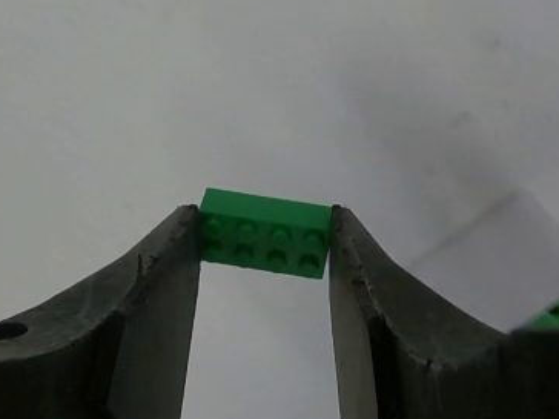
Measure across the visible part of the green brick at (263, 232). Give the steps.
True size ≈ 1.7 cm
Opposite edges: (258, 268), (268, 198)
Size in the image = √((268 − 258)² + (268 − 198)²) = 71 px
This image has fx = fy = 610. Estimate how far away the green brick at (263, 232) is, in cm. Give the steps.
Depth = focal length × true size ÷ size in the image = 610 × 1.7 ÷ 71 = 14.6 cm
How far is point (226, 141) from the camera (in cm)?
27.8
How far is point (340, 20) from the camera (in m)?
0.259
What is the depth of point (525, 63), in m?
0.274
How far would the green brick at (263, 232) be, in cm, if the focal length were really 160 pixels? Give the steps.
Depth = focal length × true size ÷ size in the image = 160 × 1.7 ÷ 71 = 3.8 cm
